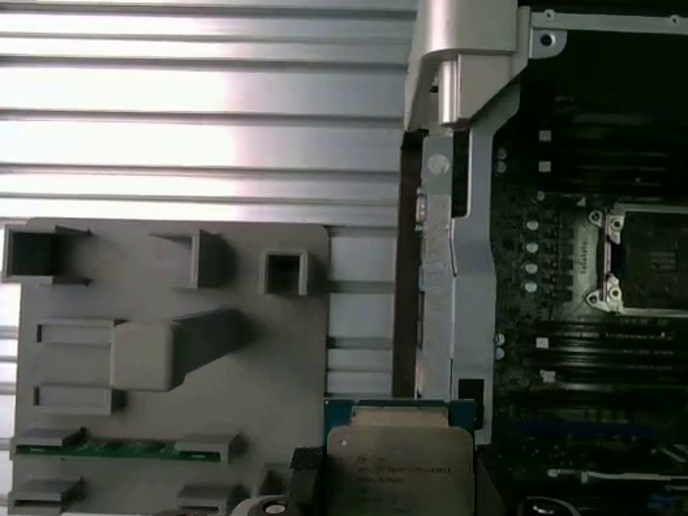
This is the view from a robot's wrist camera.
- Tell me: the spot at (314,429) or the spot at (293,484), which is nearer the camera? Tell me briefly.
- It's the spot at (293,484).
- Distance between the spot at (577,478) and the spot at (134,241) please
Use cm. Tell me briefly.
- It's about 32.3 centimetres.
- How far is the spot at (606,119) from where the picture was taken? Use cm. Tell me briefly.
- I'd estimate 33.9 centimetres.
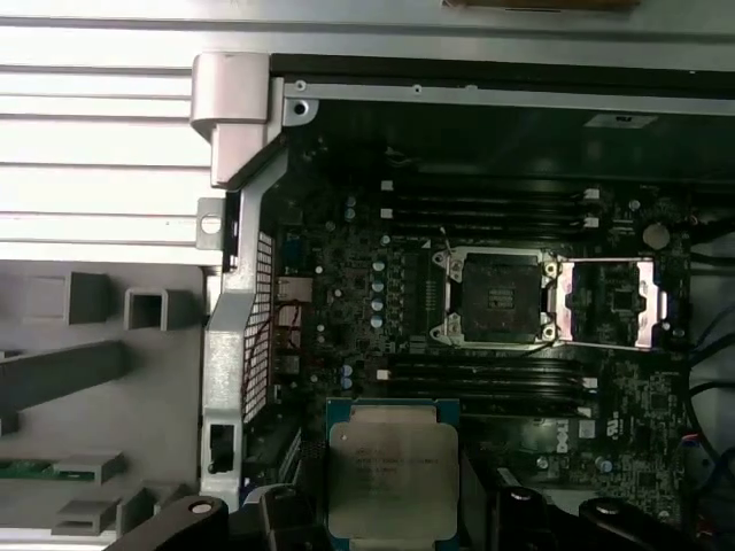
- Tell me: the spot at (222,403) or the spot at (620,431), which is nearer the camera? Tell me briefly.
- It's the spot at (222,403).
- Distance between the spot at (222,403) and the spot at (333,212) please
Use cm. Tell me briefly.
- It's about 18.7 centimetres.
- How far is the spot at (145,119) from where the picture was taken? Use cm. Tell me briefly.
- I'd estimate 36.7 centimetres.
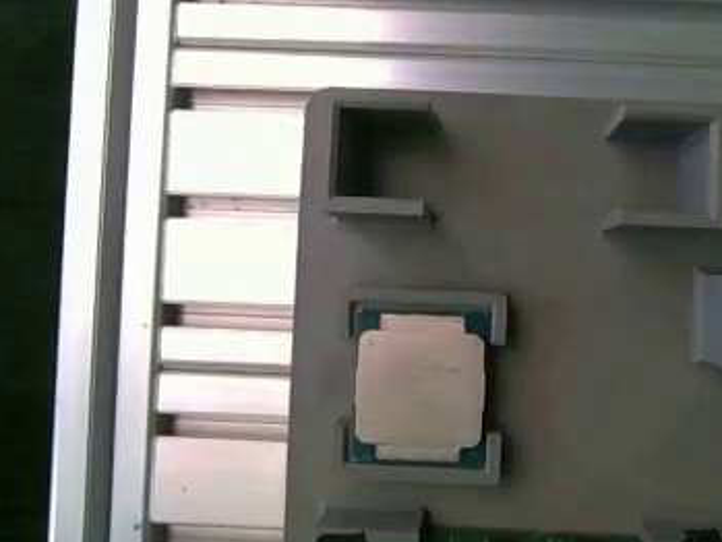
- Tell me: the spot at (195,48) or the spot at (42,34), which is nearer the camera? Tell me briefly.
- It's the spot at (195,48).
- Distance between the spot at (220,439) and the spot at (195,48) please
Use cm. Tell me briefly.
- It's about 14.4 centimetres.
- How far is the spot at (220,439) from where the picture was taken? Use cm. Tell me briefly.
- I'd estimate 31.1 centimetres.
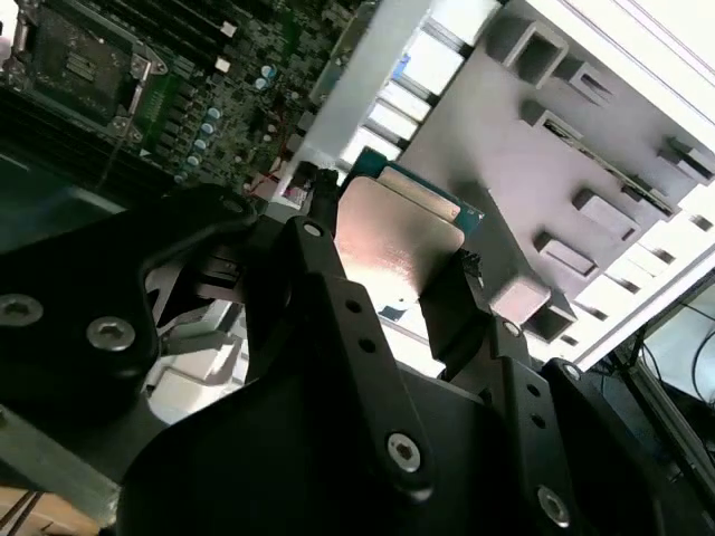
- Tell me: the spot at (151,91) or the spot at (585,266), which is nearer the camera? Tell me briefly.
- It's the spot at (151,91).
- Distance between the spot at (151,91) and the spot at (421,456) please
Use cm. Tell me briefly.
- It's about 32.8 centimetres.
- How far is the spot at (642,169) from where the picture was taken? Use cm. Tell me briefly.
- I'd estimate 34.9 centimetres.
